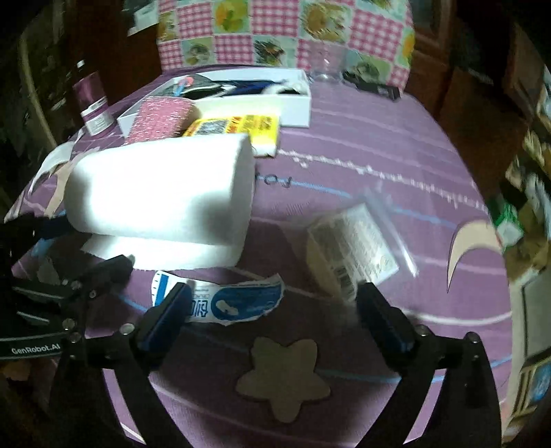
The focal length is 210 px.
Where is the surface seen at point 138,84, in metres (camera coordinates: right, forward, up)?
(-0.557, 0.594, 0.594)

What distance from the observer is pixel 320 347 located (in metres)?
0.098

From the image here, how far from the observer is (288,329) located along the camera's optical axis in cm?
10.5

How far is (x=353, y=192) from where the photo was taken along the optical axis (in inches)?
6.53

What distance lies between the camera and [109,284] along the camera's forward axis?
101 millimetres

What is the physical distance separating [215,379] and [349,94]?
1.467 ft

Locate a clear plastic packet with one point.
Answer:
(351, 248)

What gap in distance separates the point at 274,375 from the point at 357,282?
2.80 inches

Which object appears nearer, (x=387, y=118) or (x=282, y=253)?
(x=282, y=253)

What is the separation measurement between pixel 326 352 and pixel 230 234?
81 millimetres

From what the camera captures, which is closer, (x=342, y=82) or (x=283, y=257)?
(x=283, y=257)

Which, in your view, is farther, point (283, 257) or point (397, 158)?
point (397, 158)

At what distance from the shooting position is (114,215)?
0.101 metres

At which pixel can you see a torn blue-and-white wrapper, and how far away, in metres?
(234, 300), 0.112 metres

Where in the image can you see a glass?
(327, 65)

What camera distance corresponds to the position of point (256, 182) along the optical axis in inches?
6.78

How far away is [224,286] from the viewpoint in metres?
0.118

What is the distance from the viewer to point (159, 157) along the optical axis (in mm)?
101

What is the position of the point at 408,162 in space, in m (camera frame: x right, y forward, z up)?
(0.154, 0.198, 0.074)

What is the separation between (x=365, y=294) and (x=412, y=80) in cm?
59.6
